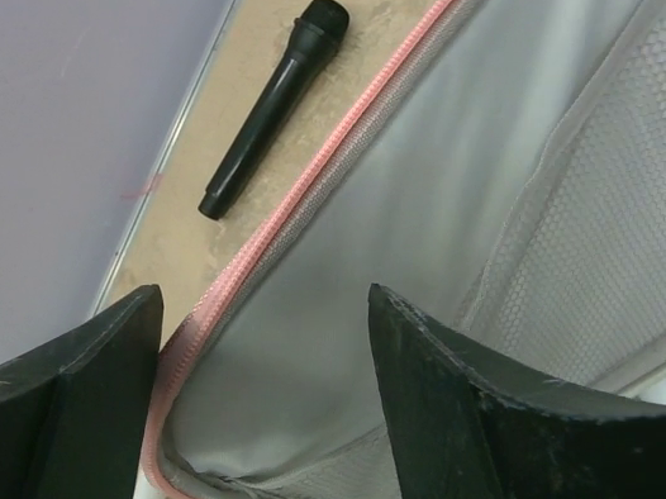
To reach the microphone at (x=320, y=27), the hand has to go right.
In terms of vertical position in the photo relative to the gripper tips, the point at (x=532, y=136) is further up.
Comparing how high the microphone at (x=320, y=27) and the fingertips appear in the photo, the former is higher.
